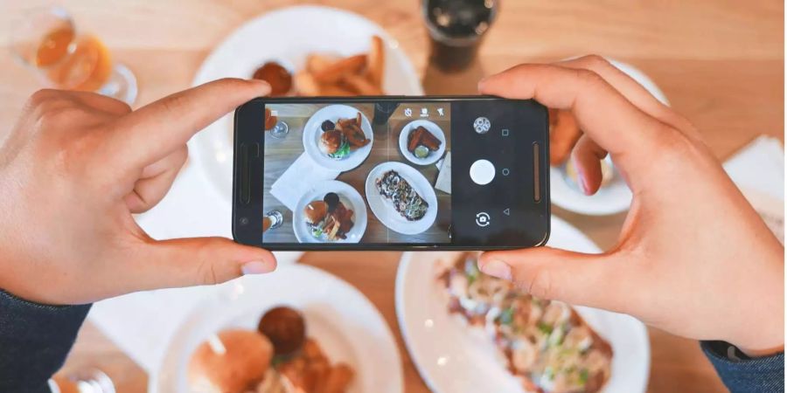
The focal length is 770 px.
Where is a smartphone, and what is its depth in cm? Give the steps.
Position in the image: (390, 172)
Endpoints: (235, 175), (547, 172)
Size in the image = √((547 − 235)² + (175 − 172)²) = 312 px
Physical size ≈ 14.6 cm
Depth = focal length × physical size / size in the image = 770 × 14.6 / 312 = 36.0 cm
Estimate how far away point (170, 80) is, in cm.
48.1
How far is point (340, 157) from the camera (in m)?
0.362
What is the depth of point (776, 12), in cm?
48.8
